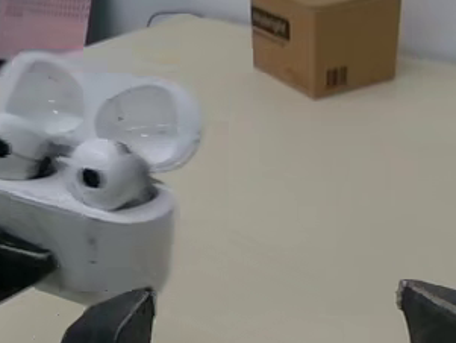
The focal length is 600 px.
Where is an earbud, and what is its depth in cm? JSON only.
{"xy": [109, 178], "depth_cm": 12.9}
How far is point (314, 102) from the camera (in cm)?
61.3
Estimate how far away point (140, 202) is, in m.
0.136
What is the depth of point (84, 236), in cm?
13.2
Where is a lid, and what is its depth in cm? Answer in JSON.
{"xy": [149, 114], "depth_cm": 13.9}
